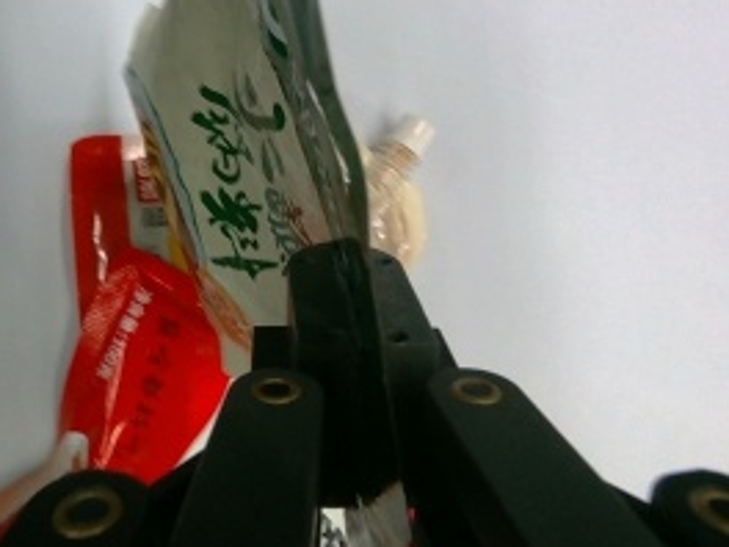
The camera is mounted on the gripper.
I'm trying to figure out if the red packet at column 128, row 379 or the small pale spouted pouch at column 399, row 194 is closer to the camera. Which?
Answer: The red packet
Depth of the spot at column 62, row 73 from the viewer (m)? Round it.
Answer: About 0.24 m
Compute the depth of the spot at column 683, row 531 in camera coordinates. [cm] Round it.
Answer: About 6 cm
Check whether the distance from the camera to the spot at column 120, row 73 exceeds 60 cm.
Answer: No
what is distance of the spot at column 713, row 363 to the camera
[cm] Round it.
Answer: About 38 cm
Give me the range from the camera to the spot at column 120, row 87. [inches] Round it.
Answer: About 10 in
